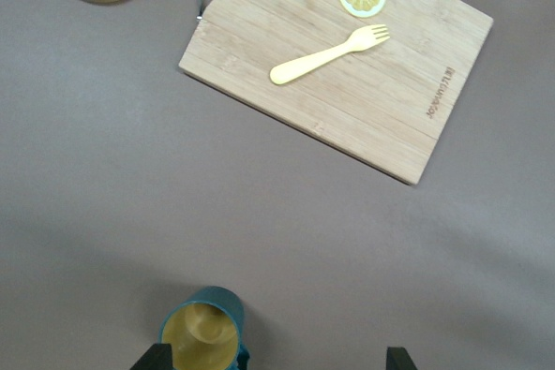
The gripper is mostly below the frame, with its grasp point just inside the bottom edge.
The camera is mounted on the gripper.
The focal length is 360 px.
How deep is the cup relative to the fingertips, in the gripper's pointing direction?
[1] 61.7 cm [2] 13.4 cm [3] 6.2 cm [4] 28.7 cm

4

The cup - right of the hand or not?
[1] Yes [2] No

2

